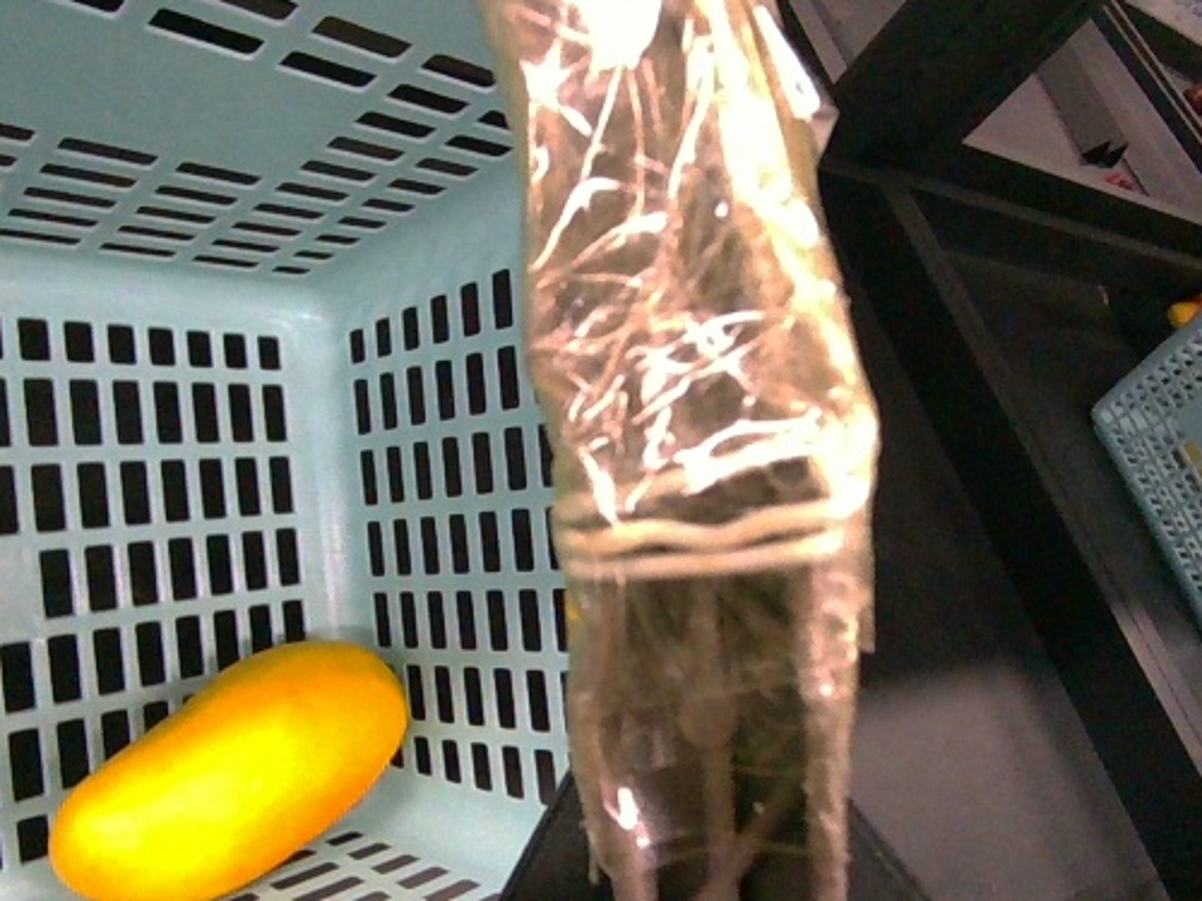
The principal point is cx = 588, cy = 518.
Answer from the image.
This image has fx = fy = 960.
Prompt: Hey, could you tell me where the mango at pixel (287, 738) sits relative to the gripper camera? Give me x, y, z in cm, with the axes defined as x right, y up, z backward.
Response: -8.7, -6.4, -27.6

